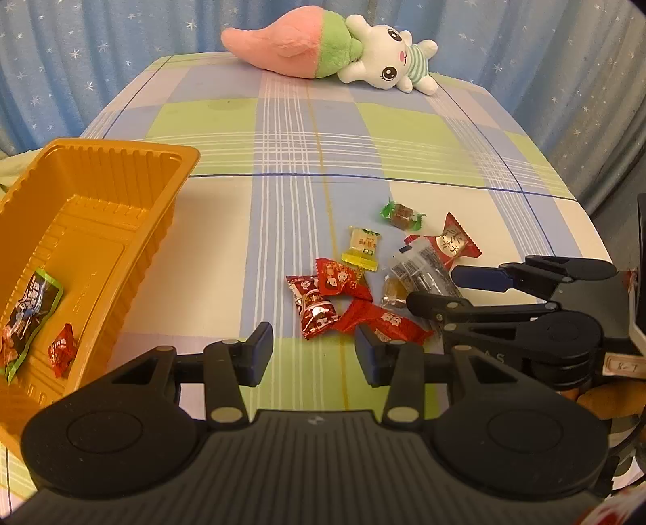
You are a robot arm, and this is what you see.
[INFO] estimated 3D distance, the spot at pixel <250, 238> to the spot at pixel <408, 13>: 68.6 cm
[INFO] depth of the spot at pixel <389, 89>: 46.9 cm
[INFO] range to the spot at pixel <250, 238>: 26.1 cm
